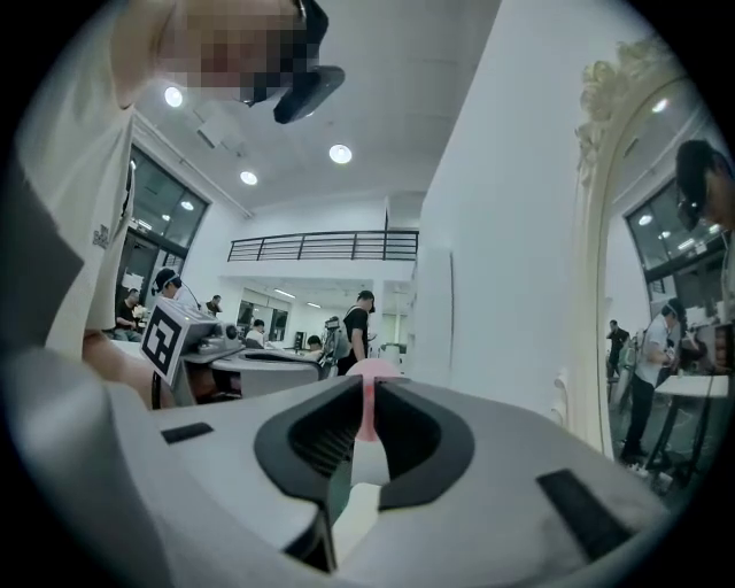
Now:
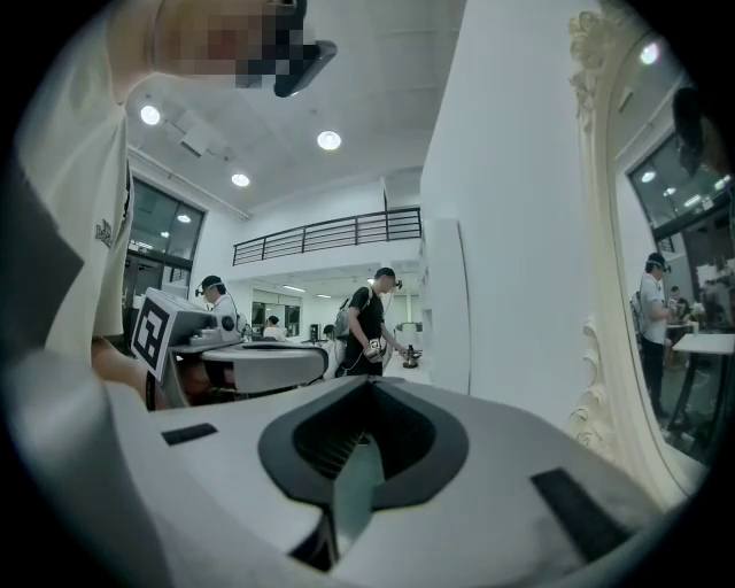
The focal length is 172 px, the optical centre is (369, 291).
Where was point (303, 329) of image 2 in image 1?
[288, 335]
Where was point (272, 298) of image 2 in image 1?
[262, 299]
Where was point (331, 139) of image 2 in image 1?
[342, 153]
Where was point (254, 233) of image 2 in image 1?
[254, 232]
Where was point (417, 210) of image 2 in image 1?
[416, 234]
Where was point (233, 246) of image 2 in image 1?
[231, 242]
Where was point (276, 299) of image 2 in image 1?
[265, 301]
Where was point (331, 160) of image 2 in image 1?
[340, 173]
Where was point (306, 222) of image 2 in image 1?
[306, 229]
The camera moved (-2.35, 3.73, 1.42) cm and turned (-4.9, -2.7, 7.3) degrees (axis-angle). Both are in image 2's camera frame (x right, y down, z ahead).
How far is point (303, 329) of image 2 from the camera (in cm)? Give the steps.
Same point in image 1: (288, 335)
Lens distortion: small
Corrected for the turn = (288, 335) rotated by (4.9, 2.7, -7.3) degrees = (304, 328)
Disparity in x = 304 − 303 = 1 px, too small to triangulate
Estimated depth ≈ 582.8 cm
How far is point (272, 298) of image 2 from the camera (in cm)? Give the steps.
Same point in image 1: (262, 299)
Lens distortion: too large to triangulate
Estimated depth ≈ 602.3 cm
